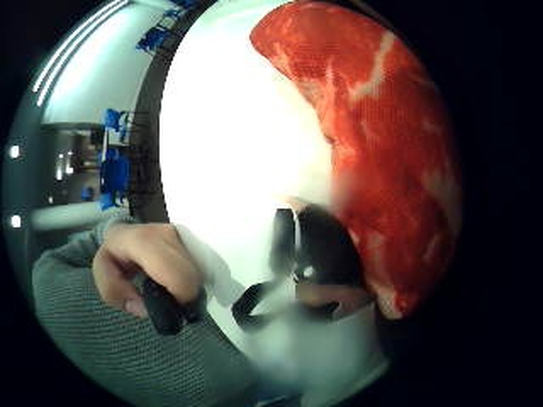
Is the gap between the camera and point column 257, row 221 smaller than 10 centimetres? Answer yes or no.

yes

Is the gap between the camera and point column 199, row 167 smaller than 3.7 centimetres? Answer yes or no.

no

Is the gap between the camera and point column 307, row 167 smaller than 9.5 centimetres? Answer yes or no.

yes

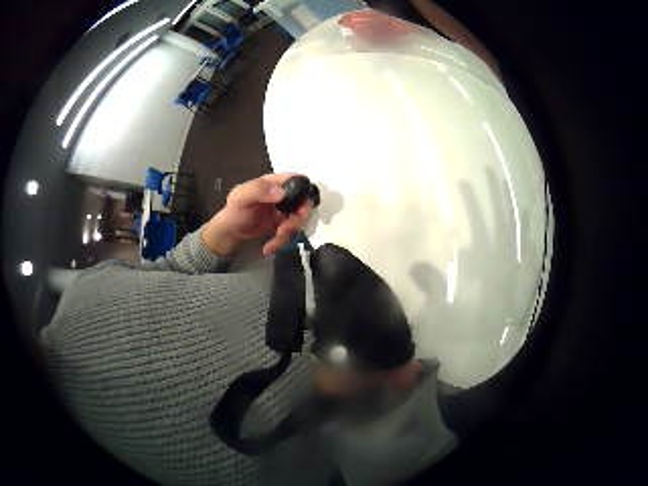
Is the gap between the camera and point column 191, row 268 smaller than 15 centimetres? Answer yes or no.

no

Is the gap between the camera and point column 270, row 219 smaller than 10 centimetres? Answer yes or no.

no

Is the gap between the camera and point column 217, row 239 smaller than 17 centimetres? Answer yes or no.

no

